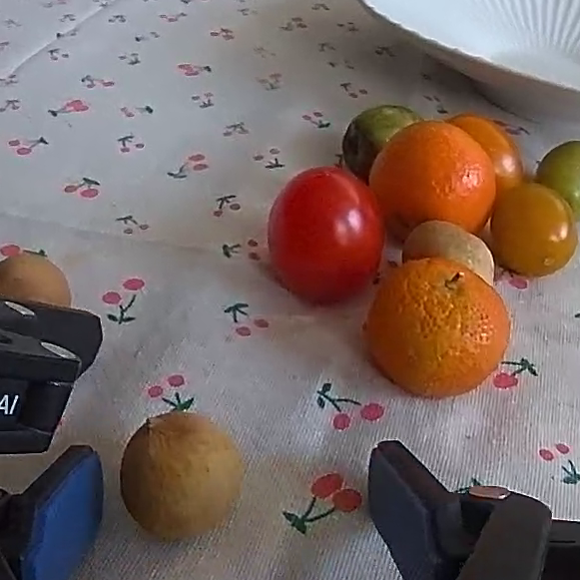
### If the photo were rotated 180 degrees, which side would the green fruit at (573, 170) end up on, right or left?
left

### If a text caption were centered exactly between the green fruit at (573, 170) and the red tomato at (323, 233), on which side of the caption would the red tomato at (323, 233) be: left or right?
left

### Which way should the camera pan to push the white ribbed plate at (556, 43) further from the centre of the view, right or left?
left

